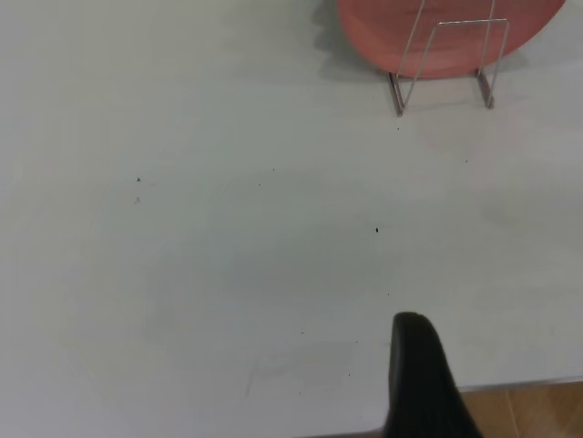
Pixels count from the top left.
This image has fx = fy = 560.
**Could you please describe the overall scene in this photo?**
The photo looks down at a mostly bare, pale surface with a few small dark specks and scratches. A reddish-pink round item and a wire holder are at the top, partly cut off by the frame. A dark gripper finger reaches in from the bottom, and a bit of brown flooring shows in the lower right corner.

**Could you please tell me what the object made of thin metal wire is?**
A wire plate stand

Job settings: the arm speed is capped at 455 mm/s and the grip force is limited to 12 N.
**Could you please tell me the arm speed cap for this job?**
The arm speed is capped at 455 mm/s.

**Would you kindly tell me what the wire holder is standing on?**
The wire holder is standing on the pale, flat surface.

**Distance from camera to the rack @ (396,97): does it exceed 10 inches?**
Yep.

